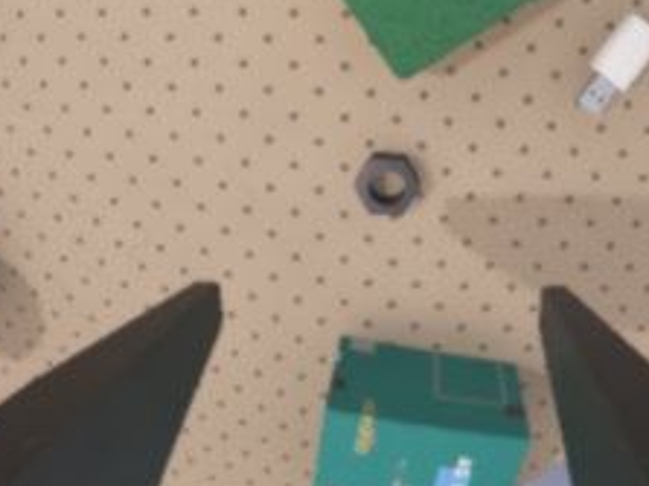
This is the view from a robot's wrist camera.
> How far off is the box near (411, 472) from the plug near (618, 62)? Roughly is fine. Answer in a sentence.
My estimate is 15 cm.
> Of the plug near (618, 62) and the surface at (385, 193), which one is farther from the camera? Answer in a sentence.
The surface at (385, 193) is deeper.
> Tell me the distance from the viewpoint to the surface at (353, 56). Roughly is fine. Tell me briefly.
Somewhere near 22 cm.
